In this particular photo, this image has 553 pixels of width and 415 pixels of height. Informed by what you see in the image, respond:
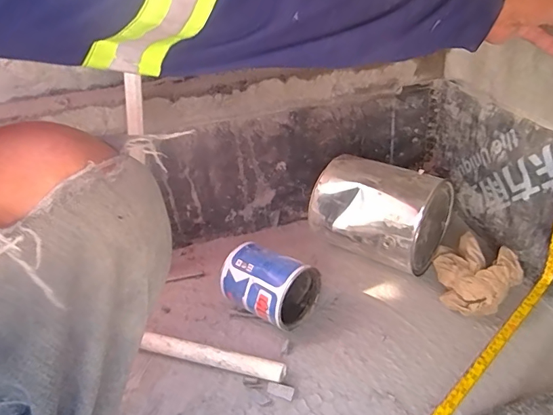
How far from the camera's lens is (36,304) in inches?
7.97

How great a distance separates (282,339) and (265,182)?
0.982 ft

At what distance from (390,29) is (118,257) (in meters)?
0.291

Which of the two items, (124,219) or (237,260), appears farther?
(237,260)

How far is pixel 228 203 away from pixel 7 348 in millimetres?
628

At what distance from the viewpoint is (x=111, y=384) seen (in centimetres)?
25.9

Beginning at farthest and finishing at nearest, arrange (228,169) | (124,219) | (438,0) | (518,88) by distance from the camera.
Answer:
(228,169) > (518,88) > (438,0) > (124,219)

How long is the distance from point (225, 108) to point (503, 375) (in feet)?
1.858

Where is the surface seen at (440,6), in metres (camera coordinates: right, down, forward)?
(0.145, -0.177, 0.383)

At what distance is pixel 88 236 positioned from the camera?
0.693ft

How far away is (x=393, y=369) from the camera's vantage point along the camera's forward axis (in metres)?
0.586

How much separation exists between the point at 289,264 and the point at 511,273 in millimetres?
323

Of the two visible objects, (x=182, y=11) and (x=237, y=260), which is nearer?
(x=182, y=11)

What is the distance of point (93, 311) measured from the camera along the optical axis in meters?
0.219

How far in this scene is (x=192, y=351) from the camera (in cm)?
62.1

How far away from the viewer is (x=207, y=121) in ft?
2.395

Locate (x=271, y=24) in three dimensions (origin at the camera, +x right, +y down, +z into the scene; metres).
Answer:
(-0.004, -0.138, 0.331)

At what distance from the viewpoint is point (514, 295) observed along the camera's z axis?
666 millimetres

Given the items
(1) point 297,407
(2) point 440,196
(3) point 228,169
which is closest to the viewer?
(1) point 297,407

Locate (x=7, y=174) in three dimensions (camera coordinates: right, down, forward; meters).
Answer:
(-0.120, -0.015, 0.197)

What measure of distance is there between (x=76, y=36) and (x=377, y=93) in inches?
23.85

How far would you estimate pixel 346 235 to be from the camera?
71.4 centimetres

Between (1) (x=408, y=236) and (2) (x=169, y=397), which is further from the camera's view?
(1) (x=408, y=236)
